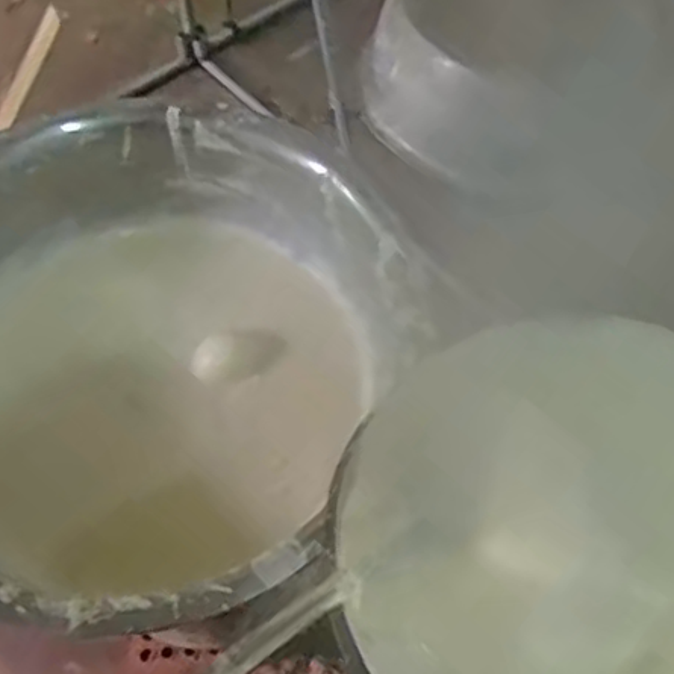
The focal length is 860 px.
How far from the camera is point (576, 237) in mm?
2271

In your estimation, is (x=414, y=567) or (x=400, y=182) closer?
(x=414, y=567)

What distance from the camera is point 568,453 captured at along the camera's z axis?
2.155 feet

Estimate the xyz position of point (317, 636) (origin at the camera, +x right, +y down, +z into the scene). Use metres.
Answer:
(-0.032, 0.490, 1.382)

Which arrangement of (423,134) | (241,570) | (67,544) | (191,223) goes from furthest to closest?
(423,134) > (191,223) > (67,544) > (241,570)

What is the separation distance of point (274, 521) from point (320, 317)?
8.94 inches

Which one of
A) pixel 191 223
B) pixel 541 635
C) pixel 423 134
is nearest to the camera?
pixel 541 635

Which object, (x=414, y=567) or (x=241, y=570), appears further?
(x=241, y=570)

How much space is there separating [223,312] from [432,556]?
22.54 inches

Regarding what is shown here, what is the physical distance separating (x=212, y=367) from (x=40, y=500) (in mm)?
229

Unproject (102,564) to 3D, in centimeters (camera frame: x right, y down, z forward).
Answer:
(-23.3, 22.6, 85.5)

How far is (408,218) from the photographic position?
6.820 feet

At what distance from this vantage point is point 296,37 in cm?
239.9

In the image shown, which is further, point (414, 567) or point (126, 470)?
point (126, 470)

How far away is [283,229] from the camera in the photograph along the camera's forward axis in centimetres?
112.5

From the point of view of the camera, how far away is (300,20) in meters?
2.402

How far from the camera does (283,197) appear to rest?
1108 millimetres

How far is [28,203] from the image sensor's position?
979mm

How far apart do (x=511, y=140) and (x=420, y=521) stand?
5.458ft

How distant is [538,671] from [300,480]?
0.372m

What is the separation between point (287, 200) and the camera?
43.73 inches

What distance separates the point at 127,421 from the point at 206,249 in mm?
282

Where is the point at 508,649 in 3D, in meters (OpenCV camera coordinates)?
(0.123, 0.225, 0.604)
